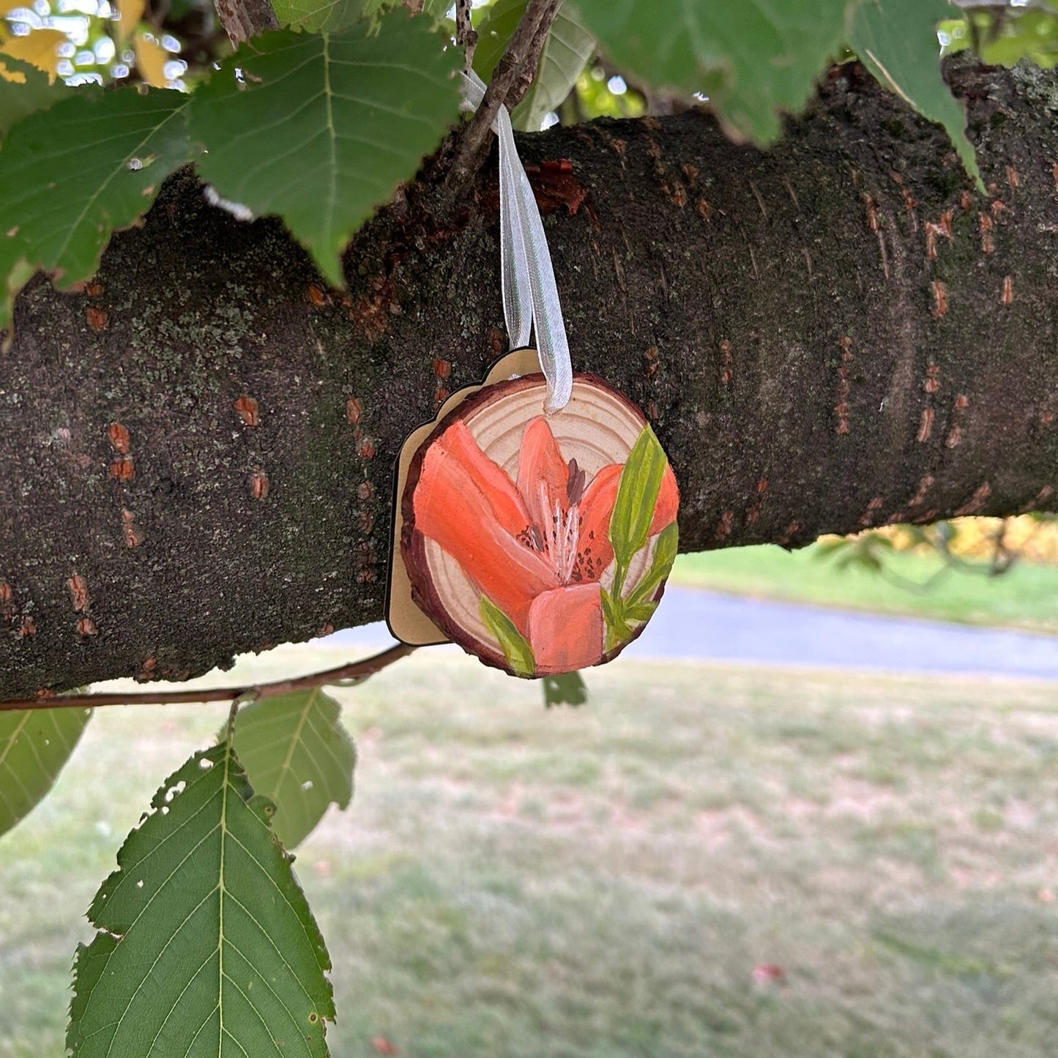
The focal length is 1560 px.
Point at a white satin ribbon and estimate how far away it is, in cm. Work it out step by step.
Location: (526, 261)
Edges: (472, 71), (558, 411)
Size in pixels = sqrt((558 - 472)**2 + (411 - 71)**2) = 351 px
True size ~ 9.6 cm
Depth = focal length * true size / size in pixels = 1560 * 9.6 / 351 = 42.7 cm
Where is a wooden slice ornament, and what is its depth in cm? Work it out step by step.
Location: (534, 525)
Edges: (473, 652), (603, 382)
Size in pixels = sqrt((603 - 473)**2 + (652 - 382)**2) = 300 px
True size ~ 8.6 cm
Depth = focal length * true size / size in pixels = 1560 * 8.6 / 300 = 44.7 cm
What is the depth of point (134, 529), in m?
0.40
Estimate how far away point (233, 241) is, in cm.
40.0
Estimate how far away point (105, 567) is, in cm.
39.5
